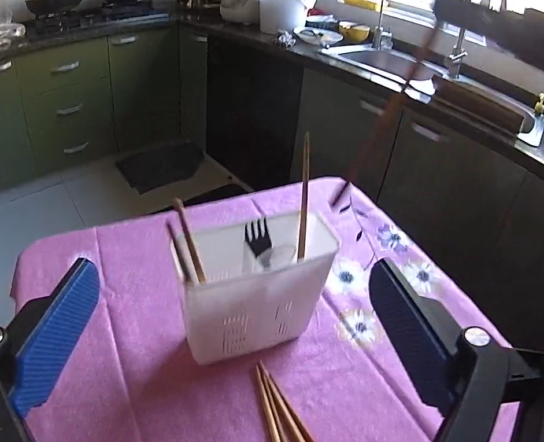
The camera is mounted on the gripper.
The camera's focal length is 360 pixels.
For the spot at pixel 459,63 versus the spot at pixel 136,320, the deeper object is the spot at pixel 459,63.
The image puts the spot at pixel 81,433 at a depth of 28 cm.
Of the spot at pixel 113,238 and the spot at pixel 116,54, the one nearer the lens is the spot at pixel 113,238.
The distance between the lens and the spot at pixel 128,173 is 180 cm.
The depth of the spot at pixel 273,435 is 32 cm.
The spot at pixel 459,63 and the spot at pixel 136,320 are 129 cm apart.
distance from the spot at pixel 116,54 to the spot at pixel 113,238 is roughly 138 cm
